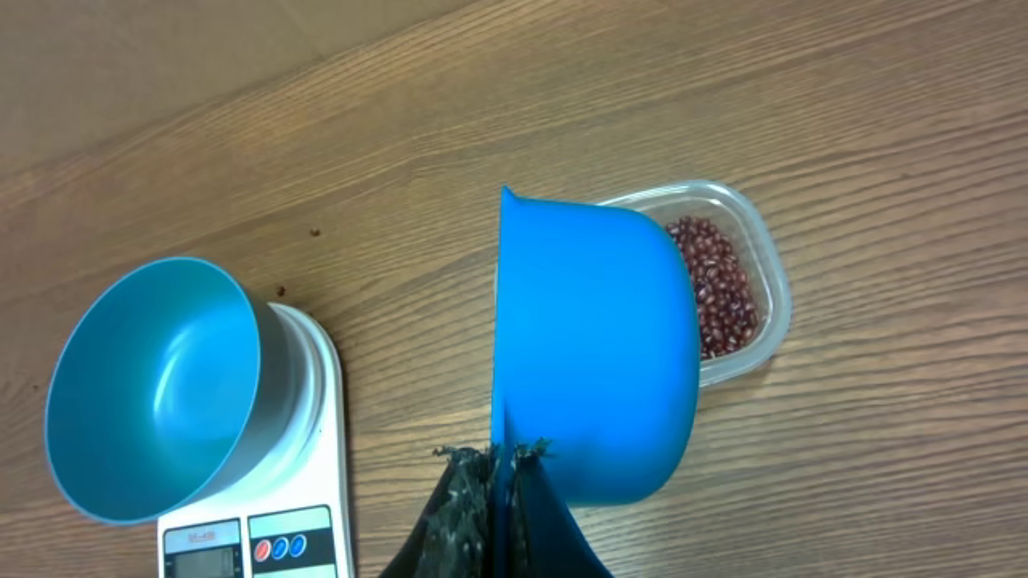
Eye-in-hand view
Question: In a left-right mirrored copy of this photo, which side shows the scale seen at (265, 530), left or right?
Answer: right

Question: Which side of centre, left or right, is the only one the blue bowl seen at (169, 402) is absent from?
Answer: right

